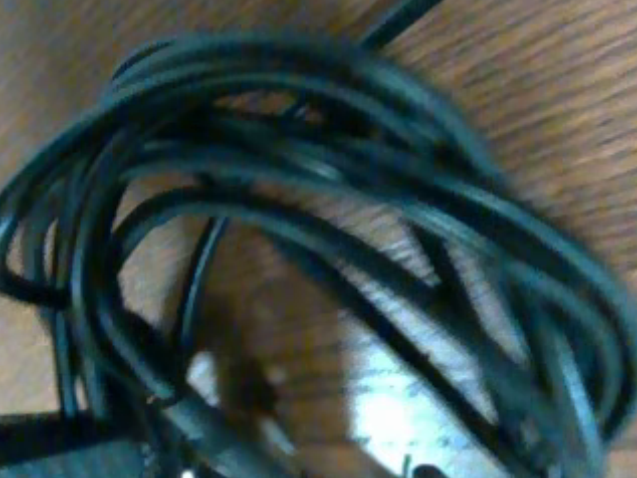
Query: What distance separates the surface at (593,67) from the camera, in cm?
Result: 8.2 centimetres.
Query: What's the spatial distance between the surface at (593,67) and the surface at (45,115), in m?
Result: 0.113 metres.
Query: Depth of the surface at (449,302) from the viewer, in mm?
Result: 100 millimetres.
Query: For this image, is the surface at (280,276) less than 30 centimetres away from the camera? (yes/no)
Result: Yes.
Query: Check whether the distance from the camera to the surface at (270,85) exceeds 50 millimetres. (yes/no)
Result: Yes.
